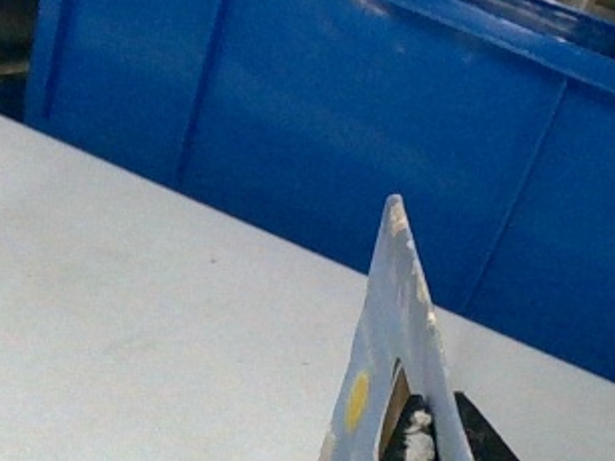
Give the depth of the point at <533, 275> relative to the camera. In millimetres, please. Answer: 439 millimetres
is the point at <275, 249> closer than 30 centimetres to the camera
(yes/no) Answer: No
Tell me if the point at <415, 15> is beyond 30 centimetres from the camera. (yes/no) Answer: Yes
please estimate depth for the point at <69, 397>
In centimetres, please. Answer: 29.8 centimetres
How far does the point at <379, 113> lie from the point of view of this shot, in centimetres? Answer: 44.0 centimetres
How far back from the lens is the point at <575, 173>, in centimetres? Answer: 41.1 centimetres
